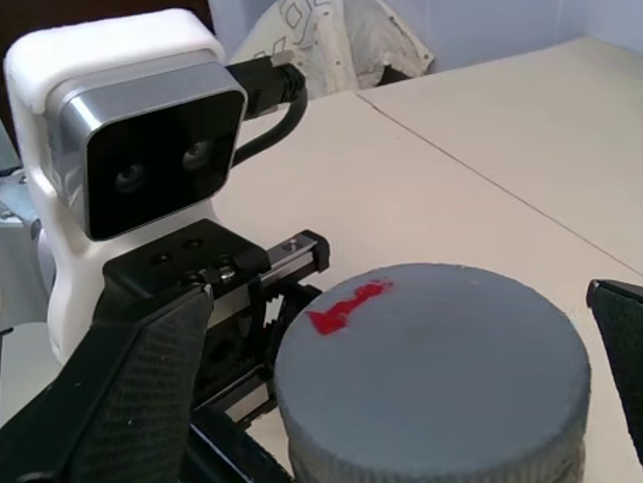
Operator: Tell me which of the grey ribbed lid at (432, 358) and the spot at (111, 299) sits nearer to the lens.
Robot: The grey ribbed lid at (432, 358).
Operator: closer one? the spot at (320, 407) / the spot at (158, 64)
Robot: The spot at (320, 407).
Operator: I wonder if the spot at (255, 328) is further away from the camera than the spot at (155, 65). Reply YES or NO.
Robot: YES.
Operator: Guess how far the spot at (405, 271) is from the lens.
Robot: Approx. 10.2 cm.
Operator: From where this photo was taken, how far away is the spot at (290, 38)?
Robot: Approx. 139.8 cm.
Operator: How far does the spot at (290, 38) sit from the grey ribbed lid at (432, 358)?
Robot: Approx. 141.7 cm.
